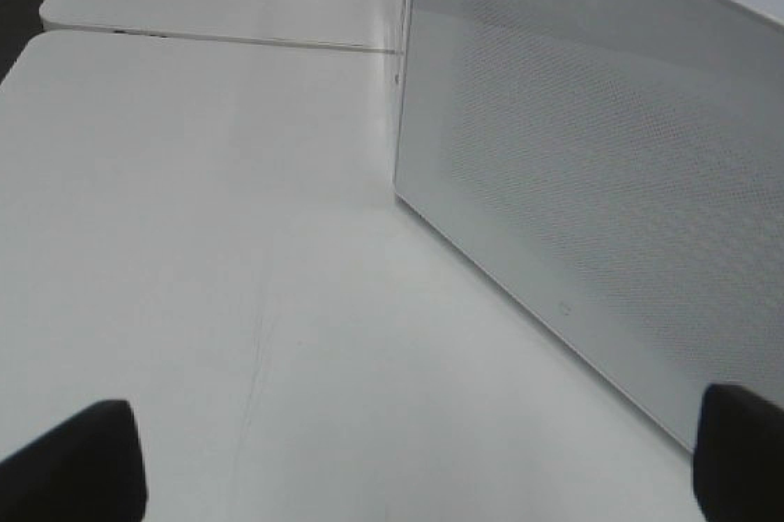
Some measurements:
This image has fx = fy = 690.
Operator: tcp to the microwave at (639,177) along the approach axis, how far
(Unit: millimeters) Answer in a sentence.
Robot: Projected onto the approach axis, the distance from the fingertips to the microwave at (639,177) comes to 243 mm.
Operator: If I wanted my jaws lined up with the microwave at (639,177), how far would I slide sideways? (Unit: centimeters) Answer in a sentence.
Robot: The side-to-side move that centers the gripper on the microwave at (639,177) is 11 cm to the right.
